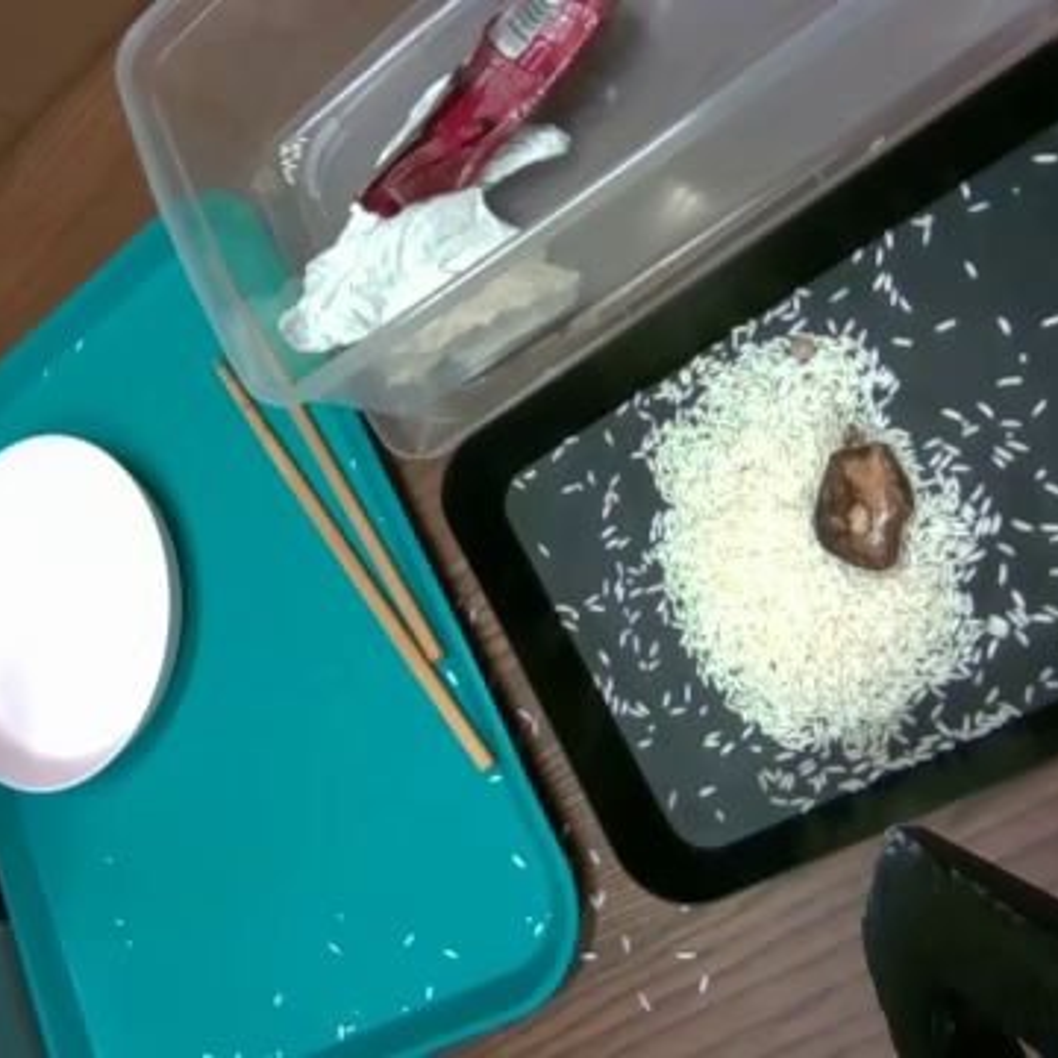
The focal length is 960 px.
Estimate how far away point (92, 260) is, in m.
0.54
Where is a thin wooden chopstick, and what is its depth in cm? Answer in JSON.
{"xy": [333, 533], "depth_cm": 43.5}
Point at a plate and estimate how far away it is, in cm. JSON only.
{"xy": [51, 586], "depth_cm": 52.0}
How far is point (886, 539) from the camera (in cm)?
32.4
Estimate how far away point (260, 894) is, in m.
0.44
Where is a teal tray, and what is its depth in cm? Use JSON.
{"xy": [286, 891], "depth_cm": 43.5}
